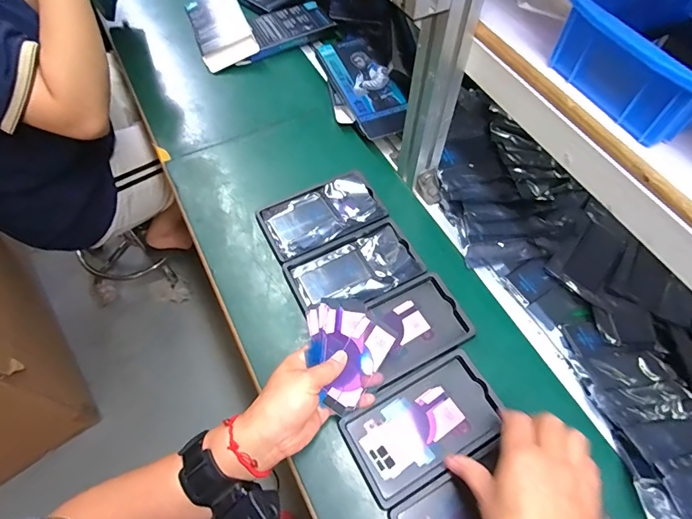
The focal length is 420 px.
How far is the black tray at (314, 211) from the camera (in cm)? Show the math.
Edge pixels: (267, 240), (375, 193)
Physical span: about 15.9 cm
Span in the image = sqrt((375 - 267)^2 + (240 - 193)^2) = 118 px
Depth = focal length * physical span / span in the image = 420 * 15.9 / 118 = 56.6 cm
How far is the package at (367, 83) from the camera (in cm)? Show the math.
Edge pixels: (337, 42), (396, 133)
Physical span: about 16.9 cm
Span in the image = sqrt((396 - 337)^2 + (133 - 42)^2) = 108 px
Depth = focal length * physical span / span in the image = 420 * 16.9 / 108 = 65.7 cm
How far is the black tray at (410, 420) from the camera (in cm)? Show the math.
Edge pixels: (360, 466), (490, 386)
Physical span: about 16.1 cm
Span in the image = sqrt((490 - 360)^2 + (466 - 386)^2) = 153 px
Depth = focal length * physical span / span in the image = 420 * 16.1 / 153 = 44.2 cm
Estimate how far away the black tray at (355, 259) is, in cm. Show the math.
Edge pixels: (297, 299), (408, 244)
Physical span: about 15.7 cm
Span in the image = sqrt((408 - 297)^2 + (299 - 244)^2) = 124 px
Depth = focal length * physical span / span in the image = 420 * 15.7 / 124 = 53.2 cm
